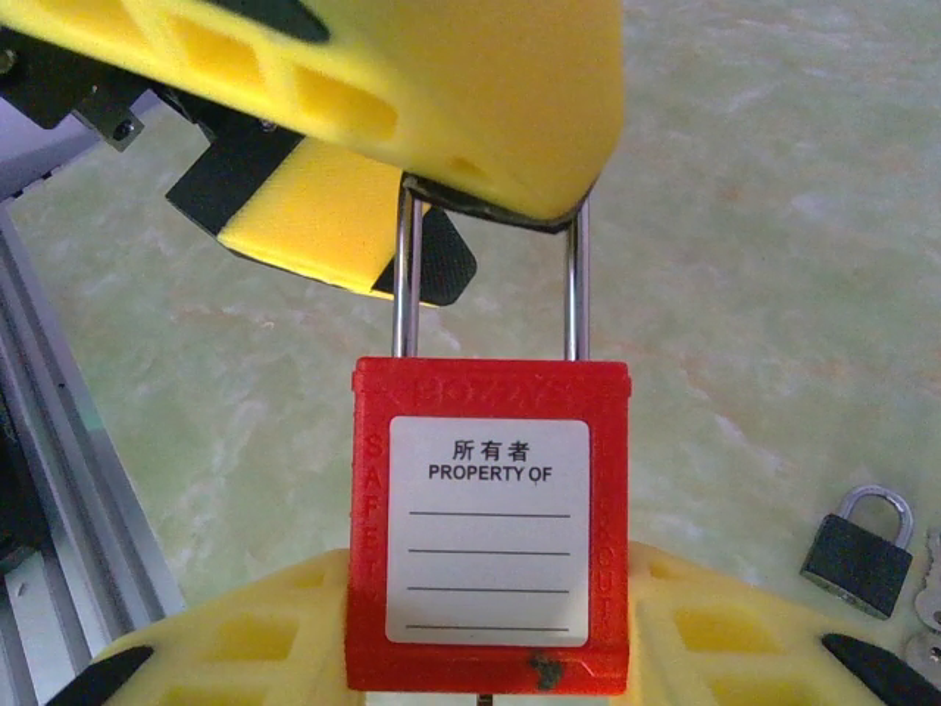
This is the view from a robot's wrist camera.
Does nudging the black padlock @ (850, 562) on its left side, as the camera sees it, move it closer or farther, relative to the red padlock @ (488, 543)?
Answer:
Farther
Which direction should the red padlock @ (488, 543) be nudged, right or left, to bring it sideways toward the black padlock @ (850, 562) in the picture?
Answer:
Right
